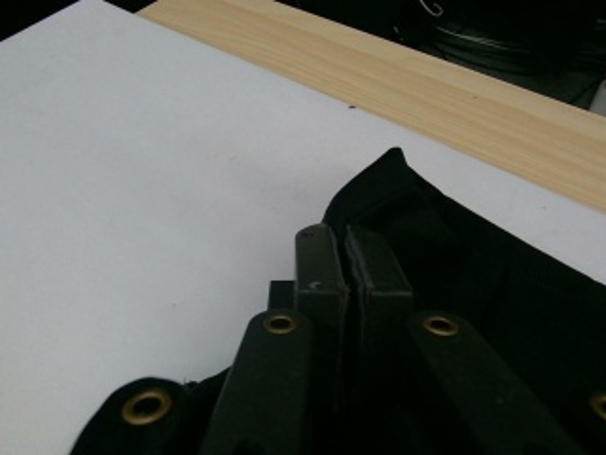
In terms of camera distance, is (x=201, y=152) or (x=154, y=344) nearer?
(x=154, y=344)

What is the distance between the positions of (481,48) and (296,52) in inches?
52.87

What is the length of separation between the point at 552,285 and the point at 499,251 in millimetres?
21

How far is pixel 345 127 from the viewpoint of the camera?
0.646 feet

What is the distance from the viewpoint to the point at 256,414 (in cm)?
5.2

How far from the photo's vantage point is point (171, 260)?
0.155 metres

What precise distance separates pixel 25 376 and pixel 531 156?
24.1 centimetres

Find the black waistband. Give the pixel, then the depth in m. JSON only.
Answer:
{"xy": [508, 285], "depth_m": 0.137}

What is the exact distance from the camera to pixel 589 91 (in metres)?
1.254

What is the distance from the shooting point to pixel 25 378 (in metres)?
0.130

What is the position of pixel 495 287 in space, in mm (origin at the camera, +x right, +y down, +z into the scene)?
(63, 20, 136)

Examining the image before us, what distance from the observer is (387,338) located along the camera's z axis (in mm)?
77

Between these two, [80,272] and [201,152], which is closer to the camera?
[80,272]

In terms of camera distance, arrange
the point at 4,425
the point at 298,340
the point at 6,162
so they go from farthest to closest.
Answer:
the point at 6,162, the point at 4,425, the point at 298,340

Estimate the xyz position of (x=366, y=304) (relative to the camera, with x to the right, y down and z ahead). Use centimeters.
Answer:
(1.2, 1.4, 7.6)

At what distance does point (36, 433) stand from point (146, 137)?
0.127m

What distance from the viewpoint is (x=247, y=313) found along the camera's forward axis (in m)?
0.143

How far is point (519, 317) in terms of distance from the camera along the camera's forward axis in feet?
0.414
